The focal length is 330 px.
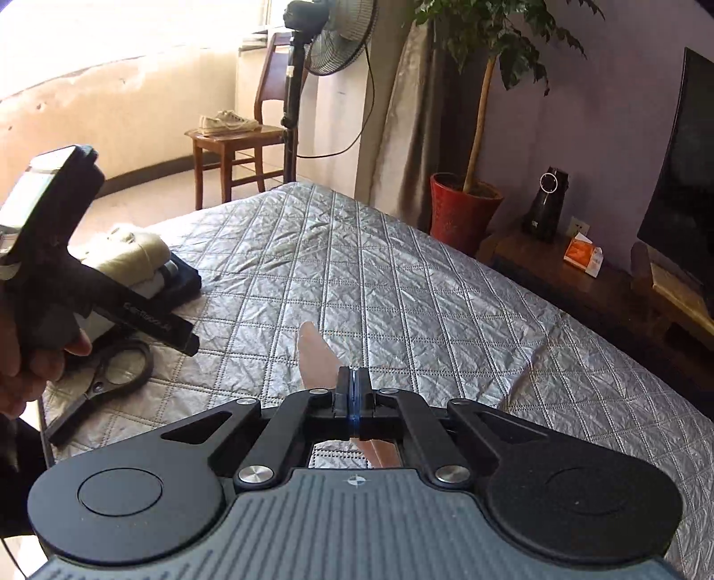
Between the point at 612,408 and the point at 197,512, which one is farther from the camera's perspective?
the point at 612,408

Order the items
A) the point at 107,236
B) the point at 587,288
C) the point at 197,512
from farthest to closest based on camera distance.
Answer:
1. the point at 587,288
2. the point at 107,236
3. the point at 197,512

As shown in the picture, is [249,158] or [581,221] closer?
[581,221]

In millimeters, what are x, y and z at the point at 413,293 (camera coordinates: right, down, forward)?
(81, -8, 466)

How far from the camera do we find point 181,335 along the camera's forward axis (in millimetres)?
185

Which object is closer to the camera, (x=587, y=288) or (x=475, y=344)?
(x=475, y=344)

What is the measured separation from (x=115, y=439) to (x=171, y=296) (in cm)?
20.0

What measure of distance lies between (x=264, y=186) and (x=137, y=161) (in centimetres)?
102.4

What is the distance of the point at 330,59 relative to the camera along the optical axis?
91.0 centimetres

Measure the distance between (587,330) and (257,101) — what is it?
1.704m

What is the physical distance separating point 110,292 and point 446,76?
1.265 metres

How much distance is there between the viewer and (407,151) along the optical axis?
1097mm

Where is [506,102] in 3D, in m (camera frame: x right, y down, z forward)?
(0.604, -0.788, 1.070)

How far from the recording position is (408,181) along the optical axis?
116.3cm

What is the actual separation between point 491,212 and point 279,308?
0.839 meters

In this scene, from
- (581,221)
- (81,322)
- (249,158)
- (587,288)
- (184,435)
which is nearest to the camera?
(184,435)

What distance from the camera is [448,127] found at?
1.196 metres

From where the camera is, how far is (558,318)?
44.4 cm

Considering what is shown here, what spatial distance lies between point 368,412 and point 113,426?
0.979ft

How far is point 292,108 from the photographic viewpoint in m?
0.988

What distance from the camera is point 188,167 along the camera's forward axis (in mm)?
2119

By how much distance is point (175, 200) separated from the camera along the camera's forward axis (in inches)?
65.33

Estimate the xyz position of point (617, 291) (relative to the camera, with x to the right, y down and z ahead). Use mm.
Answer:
(821, -25, 813)
